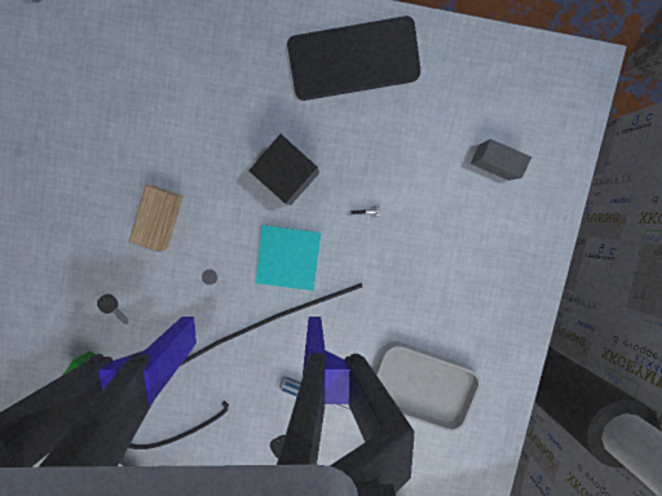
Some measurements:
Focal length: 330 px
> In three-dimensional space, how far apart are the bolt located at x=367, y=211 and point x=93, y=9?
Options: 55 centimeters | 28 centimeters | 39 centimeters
39 centimeters
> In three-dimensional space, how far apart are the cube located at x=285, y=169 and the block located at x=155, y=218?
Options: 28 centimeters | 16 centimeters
16 centimeters
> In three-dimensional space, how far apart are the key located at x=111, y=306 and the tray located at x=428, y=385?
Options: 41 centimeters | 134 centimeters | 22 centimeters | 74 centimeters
41 centimeters
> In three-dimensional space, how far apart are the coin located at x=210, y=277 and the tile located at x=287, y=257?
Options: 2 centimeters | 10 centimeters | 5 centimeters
10 centimeters
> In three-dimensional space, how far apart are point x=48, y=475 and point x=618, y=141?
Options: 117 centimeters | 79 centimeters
79 centimeters
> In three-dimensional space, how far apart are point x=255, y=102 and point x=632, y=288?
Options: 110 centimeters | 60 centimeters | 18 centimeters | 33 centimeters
60 centimeters
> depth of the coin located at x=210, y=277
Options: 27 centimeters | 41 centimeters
41 centimeters
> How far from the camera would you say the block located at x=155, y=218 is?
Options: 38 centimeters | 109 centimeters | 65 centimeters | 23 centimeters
38 centimeters
